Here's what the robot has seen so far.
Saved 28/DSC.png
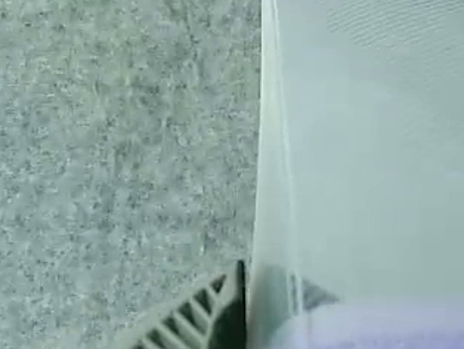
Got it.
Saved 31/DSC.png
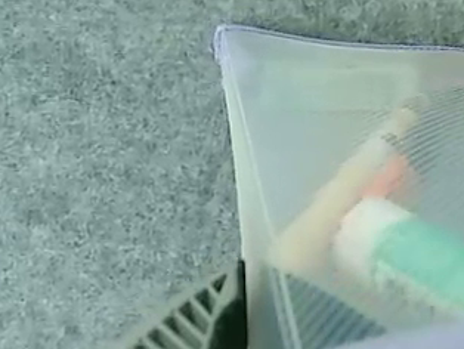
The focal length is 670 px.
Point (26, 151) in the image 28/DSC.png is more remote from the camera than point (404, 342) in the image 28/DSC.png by 0.178 m.
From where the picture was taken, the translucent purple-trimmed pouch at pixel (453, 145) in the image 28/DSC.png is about 0.216 m away.
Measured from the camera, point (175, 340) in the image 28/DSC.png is 0.107 m away.
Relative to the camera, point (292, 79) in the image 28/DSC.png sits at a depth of 0.226 m.
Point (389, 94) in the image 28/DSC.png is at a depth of 0.223 m.
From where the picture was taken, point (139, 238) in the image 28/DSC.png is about 0.263 m away.
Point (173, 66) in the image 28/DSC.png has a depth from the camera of 0.263 m.
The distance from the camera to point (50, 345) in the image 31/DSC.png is 0.278 m.
